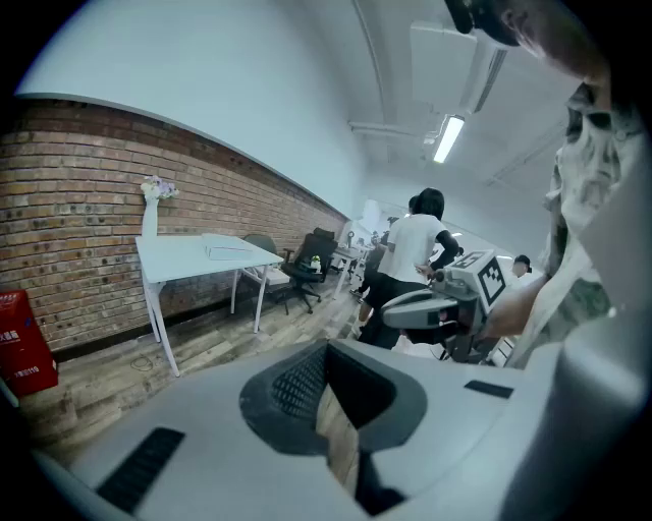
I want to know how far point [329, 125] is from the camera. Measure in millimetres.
1661 millimetres
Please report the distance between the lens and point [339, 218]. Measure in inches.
143.9 inches
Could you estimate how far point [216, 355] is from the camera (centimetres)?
93.9 centimetres
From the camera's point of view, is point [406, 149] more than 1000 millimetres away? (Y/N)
Y
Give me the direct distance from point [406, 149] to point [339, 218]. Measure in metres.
2.217 metres
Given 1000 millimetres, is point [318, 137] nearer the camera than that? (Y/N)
N
